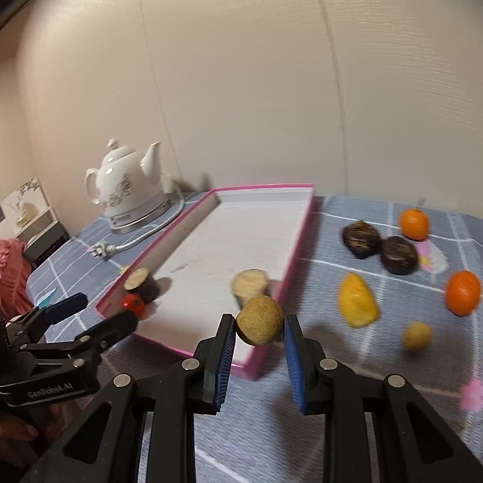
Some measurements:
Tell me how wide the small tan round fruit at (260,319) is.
2.2cm.

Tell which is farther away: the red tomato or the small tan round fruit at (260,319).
The red tomato.

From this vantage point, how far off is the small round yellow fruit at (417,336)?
12.8cm.

